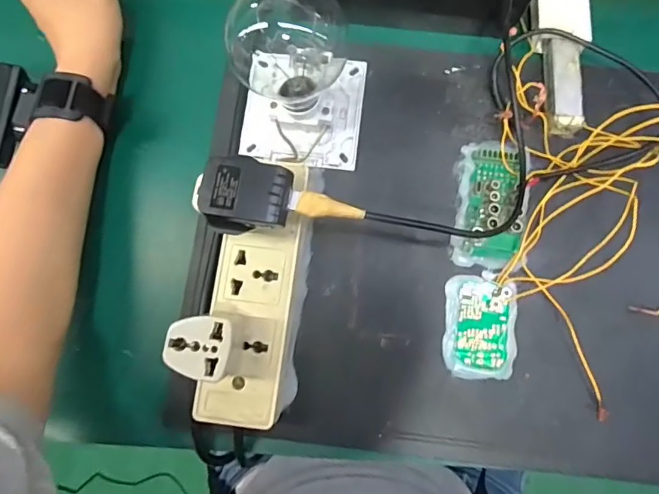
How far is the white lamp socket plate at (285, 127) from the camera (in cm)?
34.7
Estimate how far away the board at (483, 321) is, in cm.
32.7
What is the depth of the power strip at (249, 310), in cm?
31.9
